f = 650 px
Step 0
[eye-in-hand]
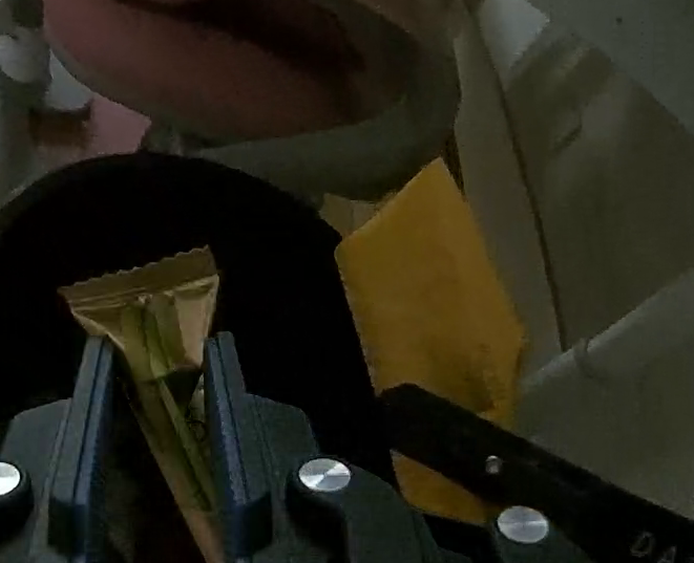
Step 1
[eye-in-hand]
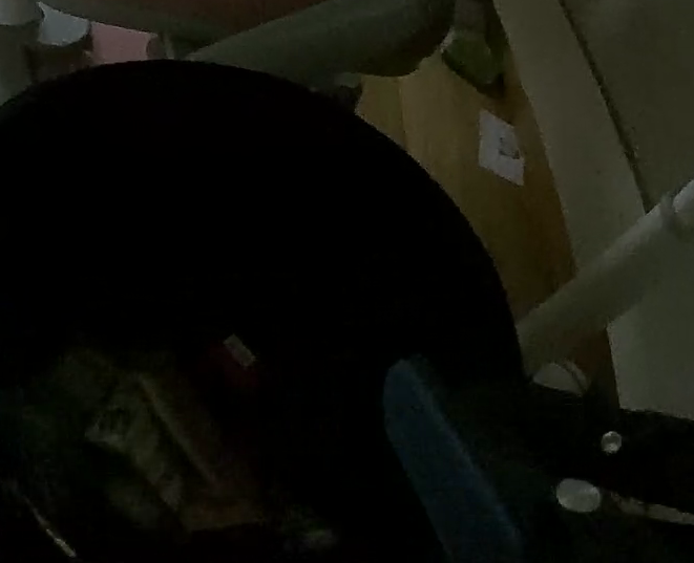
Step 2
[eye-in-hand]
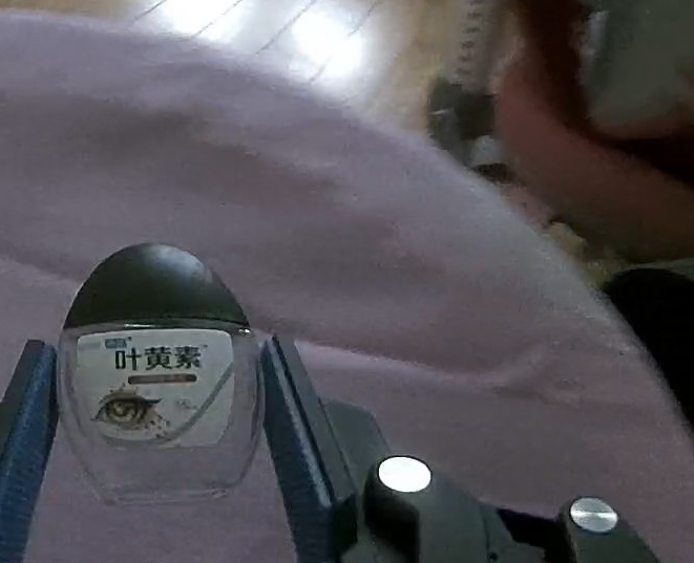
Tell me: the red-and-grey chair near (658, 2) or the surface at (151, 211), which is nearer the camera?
the surface at (151, 211)

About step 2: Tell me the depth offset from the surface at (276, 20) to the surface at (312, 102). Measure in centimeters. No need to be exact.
-111 cm

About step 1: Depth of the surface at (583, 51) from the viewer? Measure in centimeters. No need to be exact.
81 cm

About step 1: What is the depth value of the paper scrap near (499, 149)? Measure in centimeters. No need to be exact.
113 cm

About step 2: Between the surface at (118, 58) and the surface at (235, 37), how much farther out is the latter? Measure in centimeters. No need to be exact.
105 cm

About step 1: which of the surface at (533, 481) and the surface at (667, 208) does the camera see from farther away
the surface at (667, 208)

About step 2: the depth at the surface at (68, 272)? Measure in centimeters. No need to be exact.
19 cm

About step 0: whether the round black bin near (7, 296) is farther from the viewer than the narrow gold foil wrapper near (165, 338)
yes

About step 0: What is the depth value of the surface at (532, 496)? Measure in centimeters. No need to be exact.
17 cm

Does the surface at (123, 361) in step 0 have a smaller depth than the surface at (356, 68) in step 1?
yes

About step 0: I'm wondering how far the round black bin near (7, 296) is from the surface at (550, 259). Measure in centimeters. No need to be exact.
77 cm

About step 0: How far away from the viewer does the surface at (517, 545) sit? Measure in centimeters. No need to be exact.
8 cm

